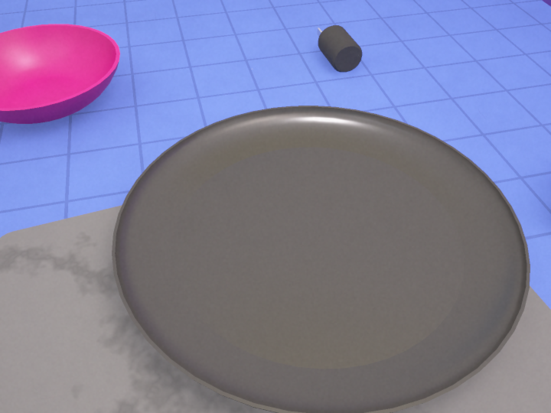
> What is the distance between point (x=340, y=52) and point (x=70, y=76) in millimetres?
232
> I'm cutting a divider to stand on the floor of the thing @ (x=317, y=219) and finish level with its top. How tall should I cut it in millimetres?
15
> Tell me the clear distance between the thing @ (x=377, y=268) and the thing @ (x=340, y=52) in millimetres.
82
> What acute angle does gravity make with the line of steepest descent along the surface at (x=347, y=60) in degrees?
0
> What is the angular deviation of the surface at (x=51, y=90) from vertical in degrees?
90
